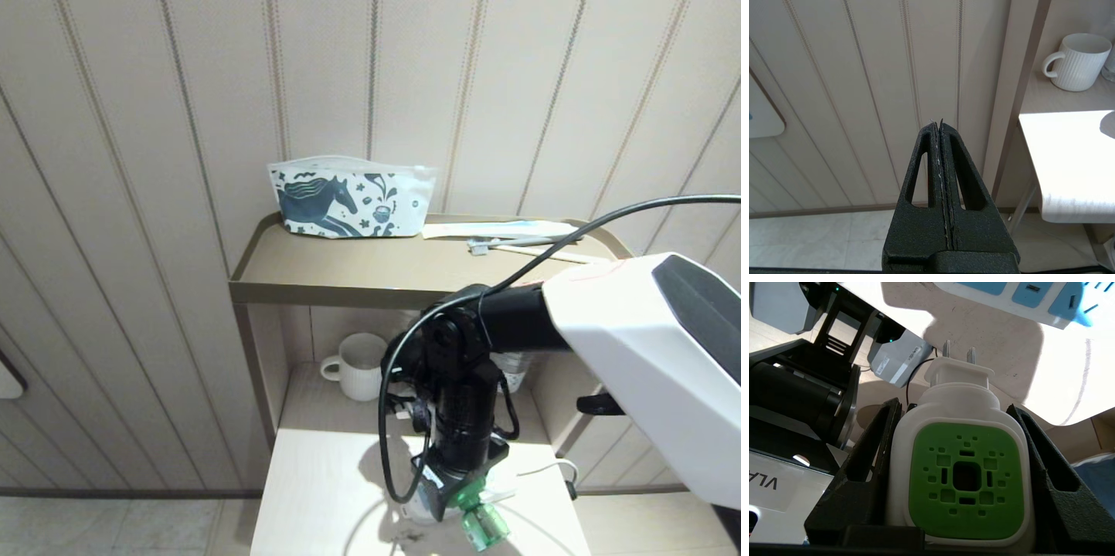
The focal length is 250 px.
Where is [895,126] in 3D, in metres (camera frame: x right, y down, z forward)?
(-0.105, -0.031, 0.717)

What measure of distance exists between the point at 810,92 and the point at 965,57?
390 millimetres

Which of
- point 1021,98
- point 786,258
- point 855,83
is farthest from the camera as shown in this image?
point 786,258

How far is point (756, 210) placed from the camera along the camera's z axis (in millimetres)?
985

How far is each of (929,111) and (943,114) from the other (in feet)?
0.131

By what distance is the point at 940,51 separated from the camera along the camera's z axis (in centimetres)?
56.2

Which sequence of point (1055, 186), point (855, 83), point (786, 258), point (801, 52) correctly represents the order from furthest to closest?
point (786, 258) → point (855, 83) → point (801, 52) → point (1055, 186)

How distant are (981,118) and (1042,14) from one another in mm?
379

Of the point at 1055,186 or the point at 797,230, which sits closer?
the point at 1055,186

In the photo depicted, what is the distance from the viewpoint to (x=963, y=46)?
558mm

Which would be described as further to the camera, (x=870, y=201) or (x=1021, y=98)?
(x=870, y=201)

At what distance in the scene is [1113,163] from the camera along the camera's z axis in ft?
1.368

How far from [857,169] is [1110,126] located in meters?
0.701

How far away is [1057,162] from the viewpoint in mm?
424

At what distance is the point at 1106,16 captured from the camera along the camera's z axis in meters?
0.504

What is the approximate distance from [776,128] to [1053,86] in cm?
70.8

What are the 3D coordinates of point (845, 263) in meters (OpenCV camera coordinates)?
(-0.319, 0.469, 0.881)

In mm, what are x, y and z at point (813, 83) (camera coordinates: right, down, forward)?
(-290, -132, 591)

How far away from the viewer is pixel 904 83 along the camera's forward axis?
2.028 feet

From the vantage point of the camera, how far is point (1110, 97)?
0.516 meters

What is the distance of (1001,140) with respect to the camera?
568mm

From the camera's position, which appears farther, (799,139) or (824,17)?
(799,139)

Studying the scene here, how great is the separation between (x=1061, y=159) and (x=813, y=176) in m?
0.771
